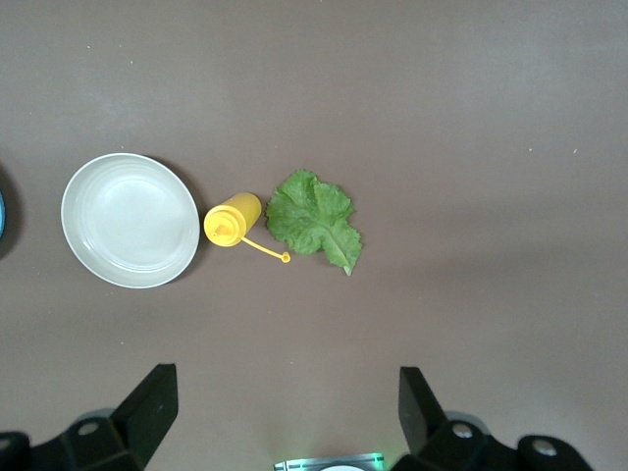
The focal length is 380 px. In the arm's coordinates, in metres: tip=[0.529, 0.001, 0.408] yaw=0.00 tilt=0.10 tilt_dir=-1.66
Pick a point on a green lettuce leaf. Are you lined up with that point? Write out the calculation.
Green lettuce leaf: at (308, 210)
Where the gripper would land: (308, 219)
Offset right in the picture ~ 0.001 m
Offset up in the picture ~ 0.014 m
Picture right, in the arm's axes = (cos(yaw), sin(yaw)) = (cos(0.00), sin(0.00)) = (1.000, 0.000)
Picture up, in the arm's axes = (-sin(yaw), cos(yaw)) = (0.000, 1.000)
Move = offset right * picture right + offset up * picture up = 0.001 * (1.000, 0.000) + 0.014 * (0.000, 1.000) = (0.001, 0.014) m
Goal = tip + move = (0.529, 0.001) + (0.001, 0.014) = (0.530, 0.015) m
Length of the move = sqrt(0.001**2 + 0.014**2) = 0.014 m
Lined up (within 0.02 m)? 0.014 < 0.02, so yes
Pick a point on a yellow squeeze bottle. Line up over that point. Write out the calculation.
Yellow squeeze bottle: at (230, 220)
Where the gripper would land: (308, 219)
Offset right in the picture ~ -0.081 m
Offset up in the picture ~ 0.024 m
Picture right, in the arm's axes = (cos(yaw), sin(yaw)) = (cos(0.00), sin(0.00)) = (1.000, 0.000)
Picture up, in the arm's axes = (-sin(yaw), cos(yaw)) = (0.000, 1.000)
Move = offset right * picture right + offset up * picture up = -0.081 * (1.000, 0.000) + 0.024 * (0.000, 1.000) = (-0.081, 0.024) m
Goal = tip + move = (0.529, 0.001) + (-0.081, 0.024) = (0.448, 0.025) m
Length of the move = sqrt((-0.081)**2 + 0.024**2) = 0.084 m
Already lined up (within 0.02 m)? 0.084 >= 0.02, so no
